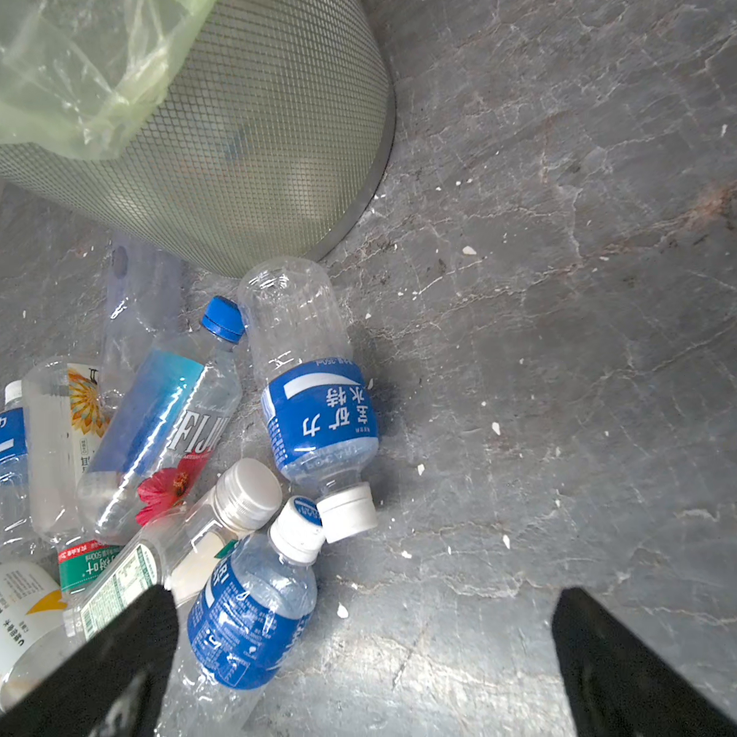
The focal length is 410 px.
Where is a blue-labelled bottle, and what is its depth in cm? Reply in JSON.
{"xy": [255, 605], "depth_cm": 21.9}
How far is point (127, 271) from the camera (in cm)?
34.6
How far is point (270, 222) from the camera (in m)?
0.268
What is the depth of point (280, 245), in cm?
29.2
